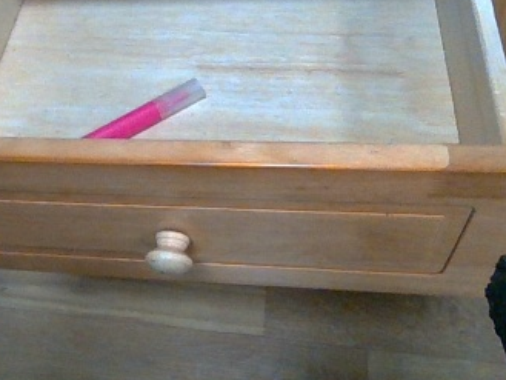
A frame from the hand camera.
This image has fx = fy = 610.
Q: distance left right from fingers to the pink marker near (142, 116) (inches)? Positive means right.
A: -1.3
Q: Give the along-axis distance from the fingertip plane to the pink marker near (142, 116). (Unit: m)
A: 0.300
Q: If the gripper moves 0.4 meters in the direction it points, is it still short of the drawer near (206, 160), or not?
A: no
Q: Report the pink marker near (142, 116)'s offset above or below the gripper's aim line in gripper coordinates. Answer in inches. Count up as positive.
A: -5.3
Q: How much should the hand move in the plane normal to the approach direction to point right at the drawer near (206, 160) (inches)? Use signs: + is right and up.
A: (0.2, -3.2)
